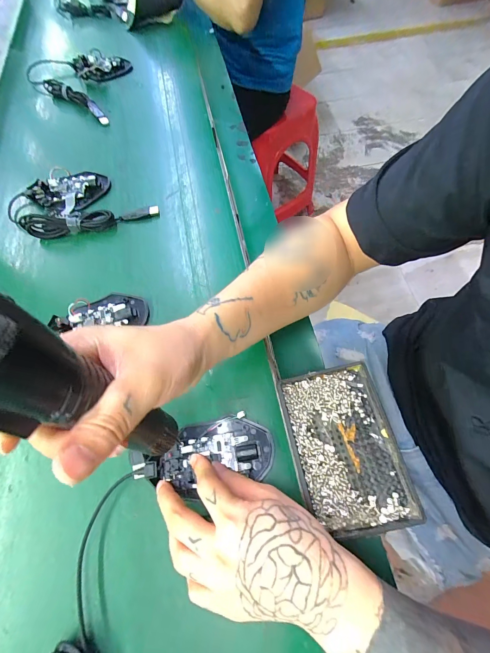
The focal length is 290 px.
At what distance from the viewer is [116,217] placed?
0.414m

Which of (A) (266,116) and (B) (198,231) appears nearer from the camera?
(B) (198,231)

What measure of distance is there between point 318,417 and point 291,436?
3.3cm

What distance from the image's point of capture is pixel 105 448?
13.5 centimetres

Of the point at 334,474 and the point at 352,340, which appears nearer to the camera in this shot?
the point at 334,474

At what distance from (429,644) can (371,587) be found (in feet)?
0.129

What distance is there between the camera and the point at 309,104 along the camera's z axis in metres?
0.950

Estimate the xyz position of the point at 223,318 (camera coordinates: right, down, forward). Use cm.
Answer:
(-1.6, -0.6, 22.1)

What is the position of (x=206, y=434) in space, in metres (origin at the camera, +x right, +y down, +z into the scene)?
(-0.038, 0.107, 0.285)

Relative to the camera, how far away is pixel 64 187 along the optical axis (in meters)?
0.444

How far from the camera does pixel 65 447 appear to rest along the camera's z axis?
127mm

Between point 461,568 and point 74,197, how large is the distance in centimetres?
72.9

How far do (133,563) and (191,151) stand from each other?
54.1cm

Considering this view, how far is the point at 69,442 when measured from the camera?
0.129m

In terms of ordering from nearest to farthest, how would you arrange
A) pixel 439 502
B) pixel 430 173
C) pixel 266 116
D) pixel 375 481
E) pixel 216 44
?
pixel 430 173 → pixel 375 481 → pixel 439 502 → pixel 216 44 → pixel 266 116

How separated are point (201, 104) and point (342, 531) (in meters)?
0.662

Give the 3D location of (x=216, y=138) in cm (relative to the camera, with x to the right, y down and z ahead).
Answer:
(-4.8, -32.1, 48.9)

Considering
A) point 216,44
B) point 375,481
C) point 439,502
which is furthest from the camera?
point 216,44

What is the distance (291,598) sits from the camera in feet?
0.601

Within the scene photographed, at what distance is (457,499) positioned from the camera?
13.30 inches

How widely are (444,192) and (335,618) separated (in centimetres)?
29.6

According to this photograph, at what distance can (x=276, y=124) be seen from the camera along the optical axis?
3.187 ft

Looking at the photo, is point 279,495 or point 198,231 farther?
point 198,231
